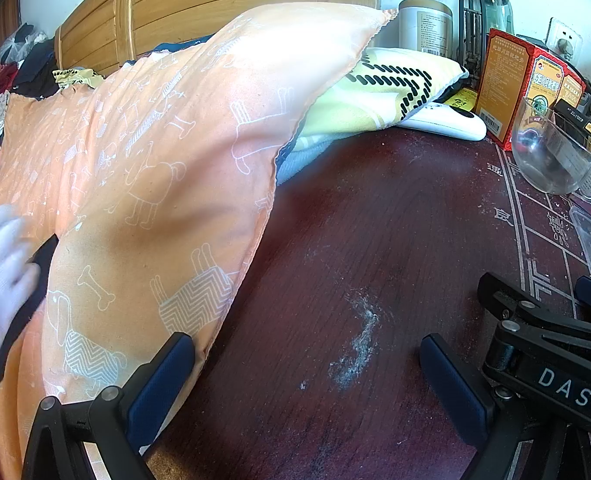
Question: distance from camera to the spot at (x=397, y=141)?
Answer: Roughly 169 millimeters from the viewpoint.

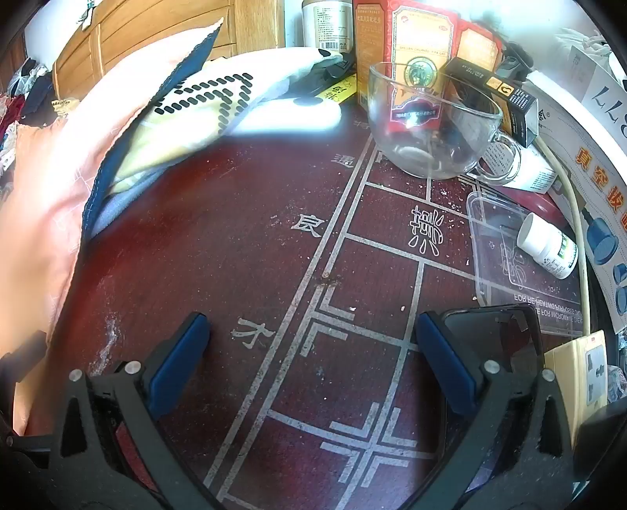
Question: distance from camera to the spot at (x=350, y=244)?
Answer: Roughly 145 millimeters from the viewpoint.

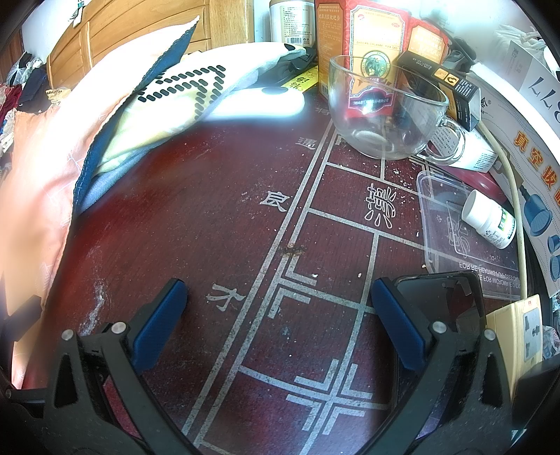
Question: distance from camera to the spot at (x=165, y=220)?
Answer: Roughly 139 millimeters from the viewpoint.

